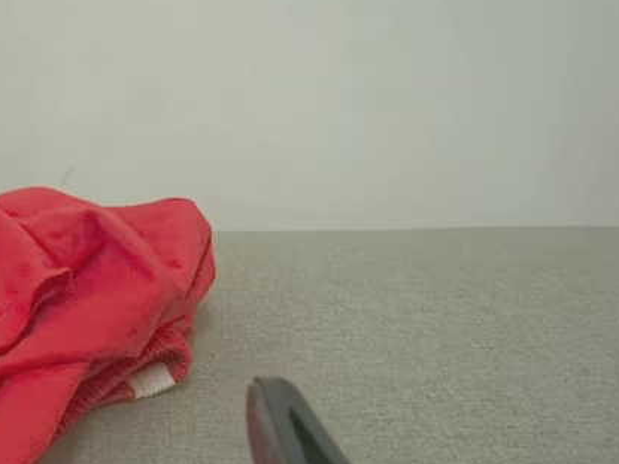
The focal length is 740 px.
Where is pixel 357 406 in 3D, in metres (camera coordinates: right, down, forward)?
(0.021, 0.073, 0.313)

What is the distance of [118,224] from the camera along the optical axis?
29.3 centimetres

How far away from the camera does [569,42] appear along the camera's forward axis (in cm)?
68.7

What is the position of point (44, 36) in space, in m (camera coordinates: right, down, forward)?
(-0.223, -0.167, 0.623)

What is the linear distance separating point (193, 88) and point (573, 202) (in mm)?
352

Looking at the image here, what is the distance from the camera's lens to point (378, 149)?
693 millimetres

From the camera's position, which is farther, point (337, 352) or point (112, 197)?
point (112, 197)

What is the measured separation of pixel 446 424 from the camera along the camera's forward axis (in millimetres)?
308

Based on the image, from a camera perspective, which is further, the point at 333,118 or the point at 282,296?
the point at 333,118

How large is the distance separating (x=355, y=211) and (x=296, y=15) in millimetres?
175

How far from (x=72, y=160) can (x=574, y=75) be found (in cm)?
42.7

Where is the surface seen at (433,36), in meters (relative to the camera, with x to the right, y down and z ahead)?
(0.094, -0.154, 0.671)

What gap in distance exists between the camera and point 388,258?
0.476m

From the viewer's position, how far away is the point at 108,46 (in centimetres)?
63.3

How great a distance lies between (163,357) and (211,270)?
0.164 ft

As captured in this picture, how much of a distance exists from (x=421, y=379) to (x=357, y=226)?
1.257ft

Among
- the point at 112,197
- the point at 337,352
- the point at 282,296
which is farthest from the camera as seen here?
the point at 112,197

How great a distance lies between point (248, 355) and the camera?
0.341 metres

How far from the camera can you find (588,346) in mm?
379

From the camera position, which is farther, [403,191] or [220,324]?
[403,191]

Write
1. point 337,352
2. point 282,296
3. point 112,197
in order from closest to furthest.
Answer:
point 337,352
point 282,296
point 112,197

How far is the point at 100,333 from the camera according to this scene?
0.851 feet

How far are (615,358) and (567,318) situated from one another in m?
0.040
